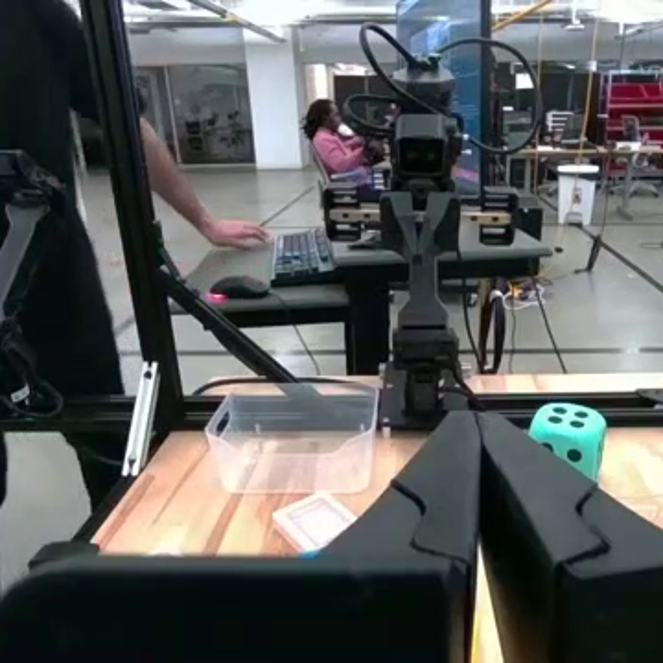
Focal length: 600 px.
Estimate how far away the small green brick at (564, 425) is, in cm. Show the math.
Real size ~ 7.4 cm
Endpoints: (541, 409), (600, 450)
Size in pixels = sqrt((600 - 541)**2 + (450 - 409)**2) = 72 px
Depth = focal length * real size / size in pixels = 600 * 7.4 / 72 = 61.7 cm
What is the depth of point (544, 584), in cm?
6.7
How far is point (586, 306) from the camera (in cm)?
383.7
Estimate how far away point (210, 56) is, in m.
5.00
